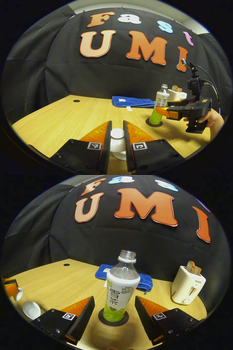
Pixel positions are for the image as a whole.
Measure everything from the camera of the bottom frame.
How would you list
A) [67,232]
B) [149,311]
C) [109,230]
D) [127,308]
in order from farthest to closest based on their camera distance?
[67,232] → [109,230] → [127,308] → [149,311]

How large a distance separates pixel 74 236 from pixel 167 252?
0.622m

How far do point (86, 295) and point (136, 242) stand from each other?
352 mm

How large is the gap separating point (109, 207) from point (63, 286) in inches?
20.72

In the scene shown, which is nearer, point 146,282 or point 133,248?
point 146,282

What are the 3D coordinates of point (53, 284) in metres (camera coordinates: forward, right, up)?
(0.250, -0.285, -0.110)

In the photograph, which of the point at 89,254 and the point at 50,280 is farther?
the point at 89,254

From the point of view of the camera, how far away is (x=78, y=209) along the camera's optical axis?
427 millimetres

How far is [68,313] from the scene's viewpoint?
0.062m

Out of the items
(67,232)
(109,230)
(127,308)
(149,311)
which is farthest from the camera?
(67,232)

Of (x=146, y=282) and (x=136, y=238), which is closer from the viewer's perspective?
(x=146, y=282)

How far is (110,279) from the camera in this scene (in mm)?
105

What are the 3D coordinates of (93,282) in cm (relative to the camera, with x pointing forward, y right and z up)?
(33.9, -10.7, -10.2)

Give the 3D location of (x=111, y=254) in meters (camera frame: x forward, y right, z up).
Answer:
(0.460, -0.032, 0.053)

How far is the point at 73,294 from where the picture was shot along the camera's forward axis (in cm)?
23.1

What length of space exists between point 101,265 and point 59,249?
43.4cm

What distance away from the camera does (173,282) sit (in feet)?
1.038

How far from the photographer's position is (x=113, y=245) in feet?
1.412

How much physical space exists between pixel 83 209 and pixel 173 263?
0.718 metres

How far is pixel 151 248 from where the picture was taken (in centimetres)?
35.8

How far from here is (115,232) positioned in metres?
0.399

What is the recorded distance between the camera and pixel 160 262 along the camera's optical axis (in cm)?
36.4

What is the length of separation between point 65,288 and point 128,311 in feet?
0.831
